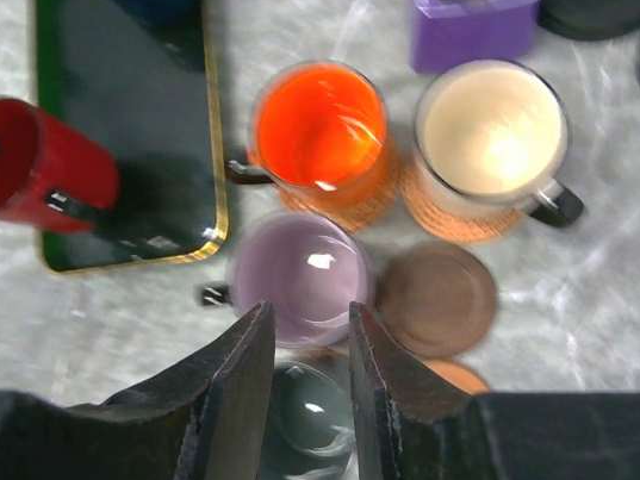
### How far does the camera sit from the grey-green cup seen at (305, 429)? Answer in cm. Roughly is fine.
32

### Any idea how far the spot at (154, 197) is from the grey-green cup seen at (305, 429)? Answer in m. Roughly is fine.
0.24

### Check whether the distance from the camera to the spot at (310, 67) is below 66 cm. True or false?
True.

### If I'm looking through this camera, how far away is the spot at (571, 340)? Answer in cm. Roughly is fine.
34

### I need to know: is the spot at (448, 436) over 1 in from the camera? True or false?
True.

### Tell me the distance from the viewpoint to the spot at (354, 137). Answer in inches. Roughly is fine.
15

